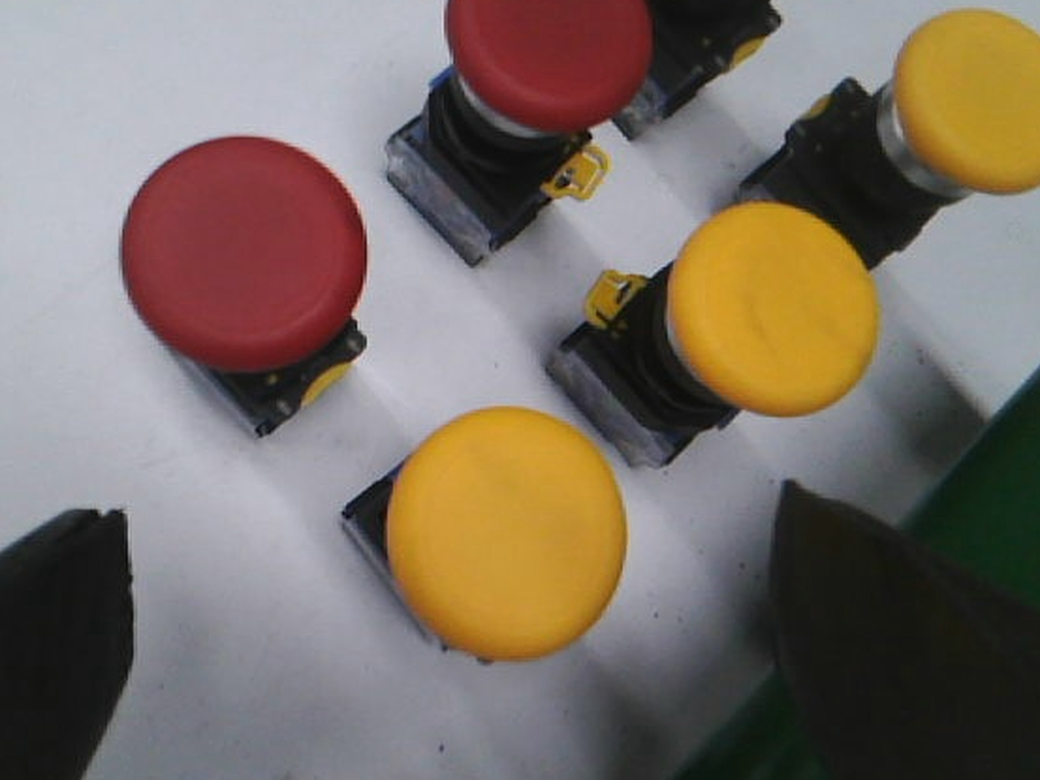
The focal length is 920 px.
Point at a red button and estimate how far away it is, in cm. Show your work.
Pixel: (243, 234)
Edge pixels: (123, 254), (365, 254)
Apparent span = 365 - 123 = 242 px
Actual span: about 3.7 cm
Depth = focal length * actual span / apparent span = 920 * 3.7 / 242 = 14.1 cm
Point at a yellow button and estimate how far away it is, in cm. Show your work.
Pixel: (506, 515)
Edge pixels: (506, 408), (506, 658)
Apparent span = 658 - 408 = 250 px
Actual span: about 3.8 cm
Depth = focal length * actual span / apparent span = 920 * 3.8 / 250 = 14.0 cm
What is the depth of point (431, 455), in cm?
14.3
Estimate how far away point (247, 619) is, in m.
0.203
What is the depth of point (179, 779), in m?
0.193
